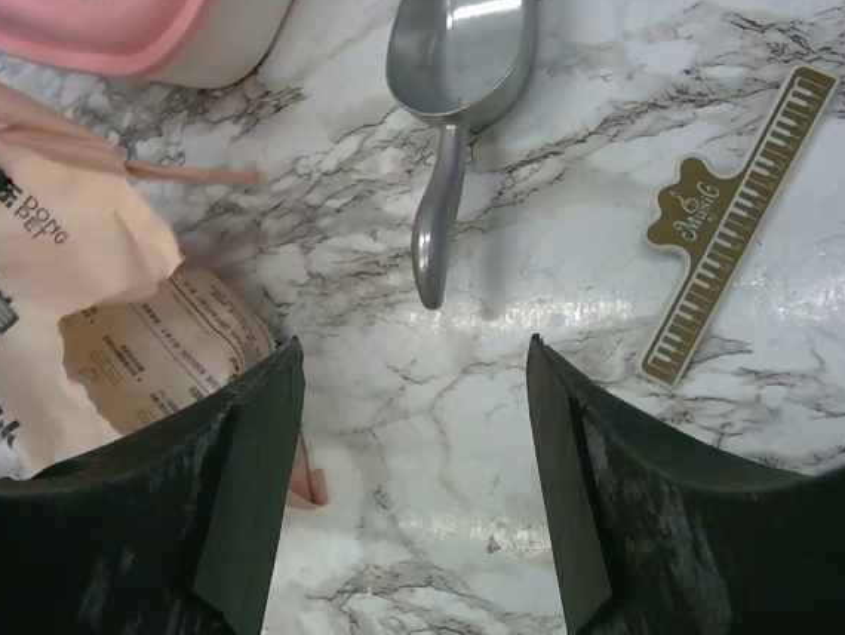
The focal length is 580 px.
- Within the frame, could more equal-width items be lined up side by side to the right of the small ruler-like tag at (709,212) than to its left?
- no
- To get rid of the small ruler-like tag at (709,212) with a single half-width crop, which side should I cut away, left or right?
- right
